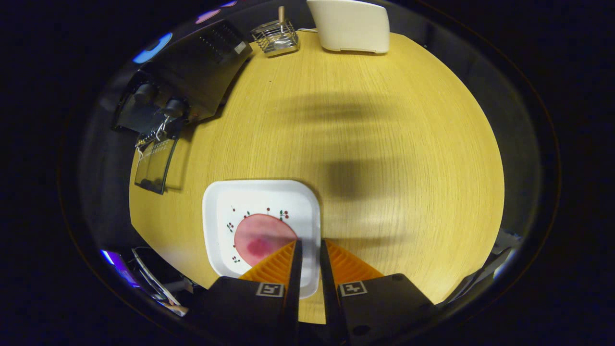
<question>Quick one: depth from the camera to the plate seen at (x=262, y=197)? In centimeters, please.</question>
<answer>17.0 cm.</answer>
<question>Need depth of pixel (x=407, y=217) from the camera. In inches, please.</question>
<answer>5.2 in.</answer>
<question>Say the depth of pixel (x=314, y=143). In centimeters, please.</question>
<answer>16.7 cm.</answer>
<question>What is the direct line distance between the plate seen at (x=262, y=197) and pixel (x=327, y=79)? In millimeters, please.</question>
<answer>197 mm.</answer>
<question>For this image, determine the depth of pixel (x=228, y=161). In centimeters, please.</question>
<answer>19.7 cm.</answer>
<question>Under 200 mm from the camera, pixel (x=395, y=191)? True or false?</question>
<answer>True.</answer>
